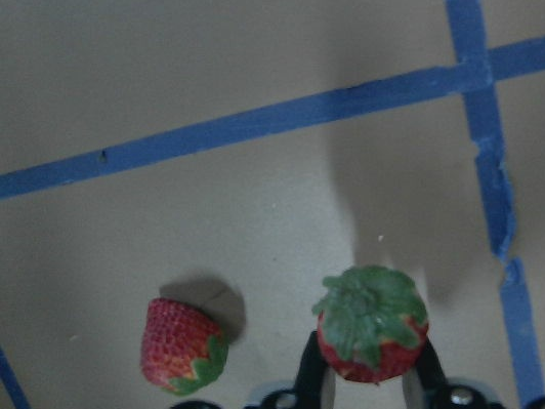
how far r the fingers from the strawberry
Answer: 1.3 inches.
